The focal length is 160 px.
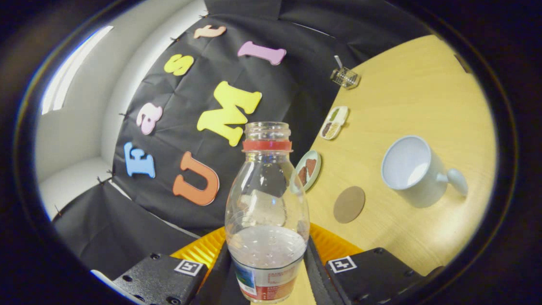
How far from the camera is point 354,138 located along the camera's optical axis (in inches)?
17.47

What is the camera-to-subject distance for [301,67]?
31.31 inches

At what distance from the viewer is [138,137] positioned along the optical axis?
86.9cm

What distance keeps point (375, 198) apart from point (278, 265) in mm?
254

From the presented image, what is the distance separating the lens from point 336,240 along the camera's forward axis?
3.57 inches

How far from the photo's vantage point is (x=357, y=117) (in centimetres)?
48.7

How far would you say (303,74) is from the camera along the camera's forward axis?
31.40 inches

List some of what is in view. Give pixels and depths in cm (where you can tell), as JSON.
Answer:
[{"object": "small clear glass container", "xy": [345, 77]}, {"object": "wooden table", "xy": [415, 94]}, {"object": "pale blue cup", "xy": [412, 170]}, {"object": "round brown coaster", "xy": [349, 204], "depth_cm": 29.8}, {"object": "clear plastic bottle", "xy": [266, 214]}]

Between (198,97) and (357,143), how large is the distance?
0.88 meters

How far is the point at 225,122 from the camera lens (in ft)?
2.73

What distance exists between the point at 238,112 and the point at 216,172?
400 mm

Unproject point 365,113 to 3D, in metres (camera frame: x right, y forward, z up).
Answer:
(0.311, 0.440, 0.150)

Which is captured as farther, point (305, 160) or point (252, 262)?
point (305, 160)

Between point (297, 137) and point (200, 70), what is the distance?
2.614 feet

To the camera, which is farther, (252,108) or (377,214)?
(252,108)

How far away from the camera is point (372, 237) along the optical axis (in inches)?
7.21

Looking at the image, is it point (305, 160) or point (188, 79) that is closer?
point (305, 160)

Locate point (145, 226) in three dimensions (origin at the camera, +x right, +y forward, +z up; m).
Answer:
(-0.811, 0.664, -0.530)
